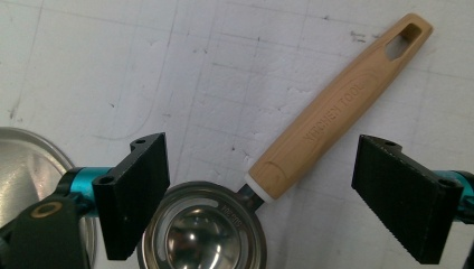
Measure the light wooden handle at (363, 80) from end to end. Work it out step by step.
Real size ≈ 12.1 cm
Edges: (256, 193), (422, 19)
Apparent size = √((422 − 256)² + (193 − 19)²) = 240 px
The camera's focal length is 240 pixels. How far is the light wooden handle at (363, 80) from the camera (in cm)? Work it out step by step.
Distance = focal length × real size ÷ apparent size = 240 × 12.1 ÷ 240 = 12.1 cm
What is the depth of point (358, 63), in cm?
12.4
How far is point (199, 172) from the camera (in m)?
0.148
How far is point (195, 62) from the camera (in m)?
0.151
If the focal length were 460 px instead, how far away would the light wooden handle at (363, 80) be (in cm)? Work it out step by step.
Distance = focal length × real size ÷ apparent size = 460 × 12.1 ÷ 240 = 23.2 cm
